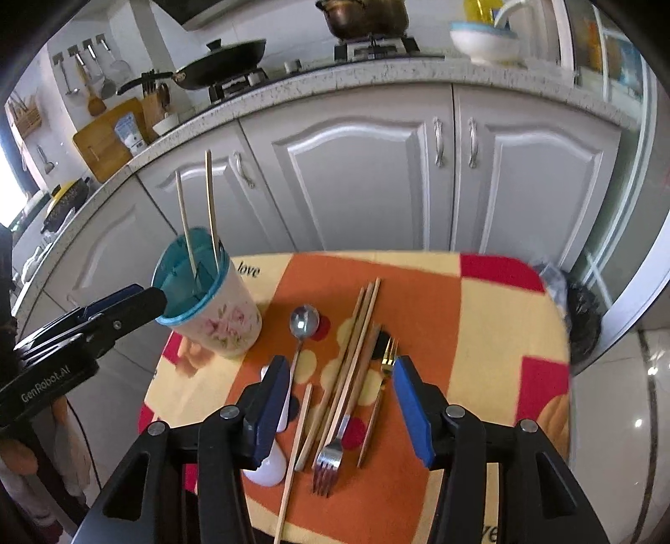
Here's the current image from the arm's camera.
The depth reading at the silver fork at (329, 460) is 21.6 cm.
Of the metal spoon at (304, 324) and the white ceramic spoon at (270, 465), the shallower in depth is the white ceramic spoon.
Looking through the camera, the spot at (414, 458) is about 21.1 cm away.
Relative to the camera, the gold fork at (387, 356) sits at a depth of 28.3 cm.
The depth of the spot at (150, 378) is 68.4 cm.
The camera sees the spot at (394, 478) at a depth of 20.3 cm.
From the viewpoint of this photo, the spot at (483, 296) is 29.5 cm away.
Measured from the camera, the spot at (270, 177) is 56.8 cm away.
